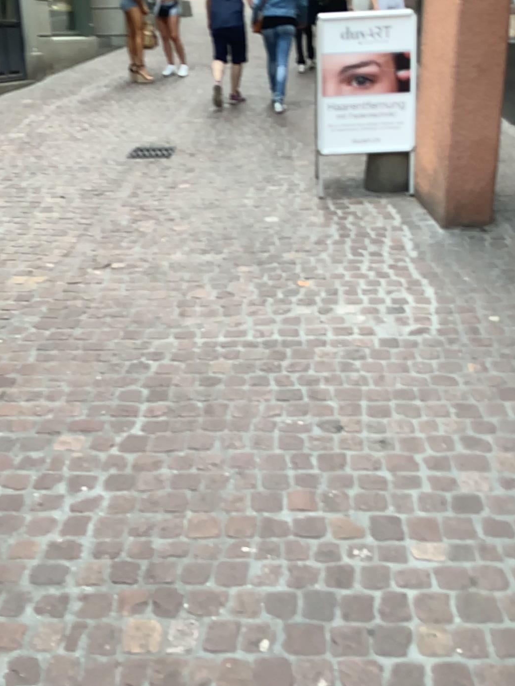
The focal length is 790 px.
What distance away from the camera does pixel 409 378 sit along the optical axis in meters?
3.05

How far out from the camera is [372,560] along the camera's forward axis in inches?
86.5

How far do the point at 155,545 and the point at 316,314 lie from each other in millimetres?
1575

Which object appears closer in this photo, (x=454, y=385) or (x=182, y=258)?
(x=454, y=385)

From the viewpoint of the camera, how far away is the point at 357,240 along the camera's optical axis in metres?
4.41

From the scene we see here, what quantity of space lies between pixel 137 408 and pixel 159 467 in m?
0.38

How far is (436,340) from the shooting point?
3303 millimetres

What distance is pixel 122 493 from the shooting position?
8.13 ft

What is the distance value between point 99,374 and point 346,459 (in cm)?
110

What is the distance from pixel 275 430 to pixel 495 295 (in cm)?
147

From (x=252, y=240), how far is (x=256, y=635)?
284 cm

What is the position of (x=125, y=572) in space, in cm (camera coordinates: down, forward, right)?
(62, 218, -36)

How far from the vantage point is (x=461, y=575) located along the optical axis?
214 cm

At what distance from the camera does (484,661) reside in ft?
6.20

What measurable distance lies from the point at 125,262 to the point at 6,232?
981 millimetres

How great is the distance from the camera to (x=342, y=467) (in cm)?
257

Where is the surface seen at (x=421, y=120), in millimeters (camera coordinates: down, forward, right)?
(-1336, 4667, 982)

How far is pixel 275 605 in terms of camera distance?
6.77 ft

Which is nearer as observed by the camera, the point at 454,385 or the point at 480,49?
the point at 454,385

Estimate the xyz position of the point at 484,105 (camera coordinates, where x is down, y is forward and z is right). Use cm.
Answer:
(-133, 435, 127)
